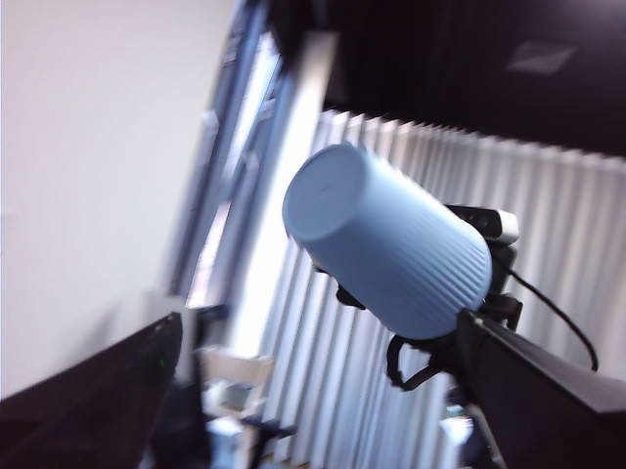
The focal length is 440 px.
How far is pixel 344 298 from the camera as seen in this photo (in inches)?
14.20

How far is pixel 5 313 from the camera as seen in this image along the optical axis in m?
0.920

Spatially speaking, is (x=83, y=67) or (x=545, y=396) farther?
(x=83, y=67)

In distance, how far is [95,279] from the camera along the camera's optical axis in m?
1.179

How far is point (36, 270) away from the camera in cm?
98.6

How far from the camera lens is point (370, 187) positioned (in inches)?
9.80

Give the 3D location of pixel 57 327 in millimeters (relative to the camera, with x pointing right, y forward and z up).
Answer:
(-629, 1069, -222)

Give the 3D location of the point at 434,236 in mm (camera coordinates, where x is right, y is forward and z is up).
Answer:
(67, 262, -1)

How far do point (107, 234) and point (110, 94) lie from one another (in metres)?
0.367

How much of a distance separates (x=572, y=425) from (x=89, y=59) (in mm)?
1254

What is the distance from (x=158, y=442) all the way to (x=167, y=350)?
156.7 centimetres

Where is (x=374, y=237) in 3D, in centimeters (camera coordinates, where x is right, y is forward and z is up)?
(3.0, 25.0, -0.2)

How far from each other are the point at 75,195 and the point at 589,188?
3.263 metres

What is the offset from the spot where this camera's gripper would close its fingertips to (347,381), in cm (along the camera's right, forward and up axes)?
(19.7, 305.5, -102.5)

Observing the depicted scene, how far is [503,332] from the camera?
113 millimetres

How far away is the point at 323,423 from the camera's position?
3.184m

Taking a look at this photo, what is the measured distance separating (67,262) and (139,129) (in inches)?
17.32

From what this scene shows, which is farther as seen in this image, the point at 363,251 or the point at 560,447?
the point at 363,251

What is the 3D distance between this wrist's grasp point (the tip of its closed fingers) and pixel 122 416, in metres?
0.057

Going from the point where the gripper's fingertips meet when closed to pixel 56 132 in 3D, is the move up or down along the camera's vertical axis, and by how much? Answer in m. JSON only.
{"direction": "up", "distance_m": 0.258}

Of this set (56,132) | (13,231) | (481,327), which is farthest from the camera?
(56,132)

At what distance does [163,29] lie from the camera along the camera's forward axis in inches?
53.94

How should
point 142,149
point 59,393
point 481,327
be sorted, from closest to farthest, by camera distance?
point 59,393 < point 481,327 < point 142,149

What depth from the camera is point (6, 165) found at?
0.885 metres

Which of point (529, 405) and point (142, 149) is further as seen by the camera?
point (142, 149)

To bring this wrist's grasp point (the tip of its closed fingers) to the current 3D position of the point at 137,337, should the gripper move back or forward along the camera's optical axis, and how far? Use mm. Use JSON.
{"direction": "back", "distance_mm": 22}

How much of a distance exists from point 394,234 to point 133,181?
1.205 m
